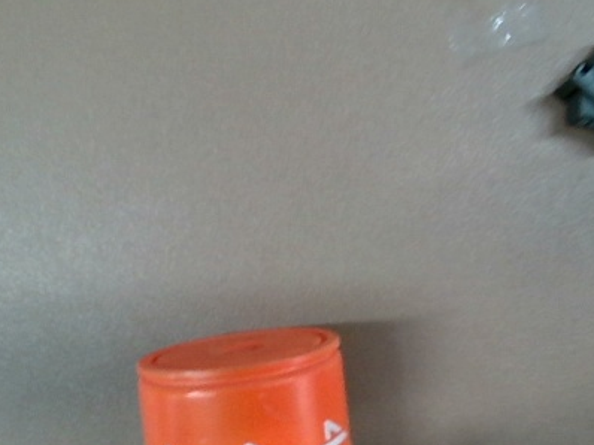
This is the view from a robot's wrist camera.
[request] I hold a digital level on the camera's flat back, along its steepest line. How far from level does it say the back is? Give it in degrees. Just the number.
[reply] 8
